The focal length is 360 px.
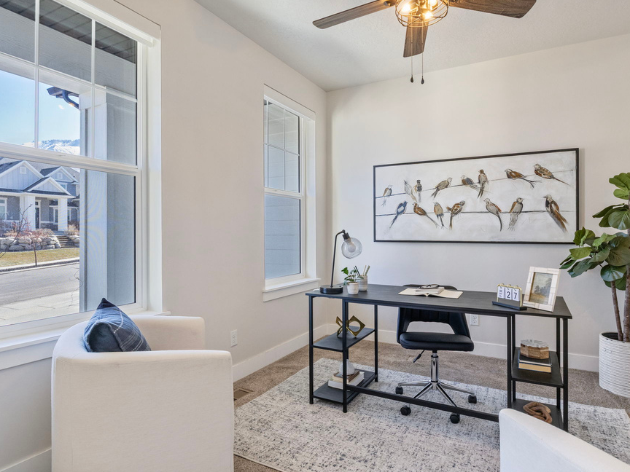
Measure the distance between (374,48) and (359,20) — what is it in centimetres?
46

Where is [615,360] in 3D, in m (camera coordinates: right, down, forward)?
(2.19, 0.91, 2.50)

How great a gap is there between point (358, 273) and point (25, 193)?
1.96m

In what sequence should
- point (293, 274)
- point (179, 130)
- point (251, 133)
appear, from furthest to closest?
point (293, 274), point (251, 133), point (179, 130)

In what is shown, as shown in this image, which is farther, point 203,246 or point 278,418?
point 203,246

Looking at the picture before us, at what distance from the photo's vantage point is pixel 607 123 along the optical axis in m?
2.92

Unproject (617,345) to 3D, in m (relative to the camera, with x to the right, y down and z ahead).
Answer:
(2.20, 0.80, 2.49)

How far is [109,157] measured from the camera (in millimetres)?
2288

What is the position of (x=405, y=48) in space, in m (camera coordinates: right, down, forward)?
(0.59, -1.21, 2.32)

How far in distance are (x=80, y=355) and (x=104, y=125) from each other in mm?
1508

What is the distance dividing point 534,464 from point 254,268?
8.38ft

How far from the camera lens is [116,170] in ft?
7.56

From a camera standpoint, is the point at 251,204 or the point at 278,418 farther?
the point at 251,204

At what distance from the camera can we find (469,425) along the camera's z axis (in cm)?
214

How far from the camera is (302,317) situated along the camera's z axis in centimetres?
381

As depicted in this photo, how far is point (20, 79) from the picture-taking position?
74.3 inches

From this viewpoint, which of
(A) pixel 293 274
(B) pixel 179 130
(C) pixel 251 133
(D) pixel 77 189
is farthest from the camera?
(A) pixel 293 274

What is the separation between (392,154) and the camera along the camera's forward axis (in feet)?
12.7

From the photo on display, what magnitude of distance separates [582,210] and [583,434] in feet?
6.13

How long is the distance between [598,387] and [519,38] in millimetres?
2869

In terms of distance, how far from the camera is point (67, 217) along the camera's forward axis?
2071 mm

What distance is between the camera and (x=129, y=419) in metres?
1.31

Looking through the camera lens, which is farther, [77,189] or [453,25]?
[453,25]
